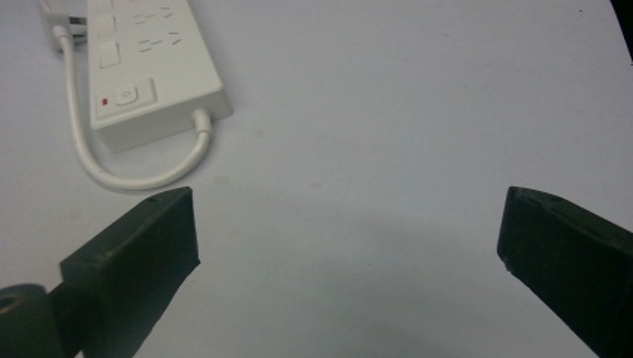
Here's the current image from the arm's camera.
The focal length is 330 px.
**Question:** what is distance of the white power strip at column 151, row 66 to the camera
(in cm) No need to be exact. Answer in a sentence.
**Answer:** By my estimate, the white power strip at column 151, row 66 is 23 cm from the camera.

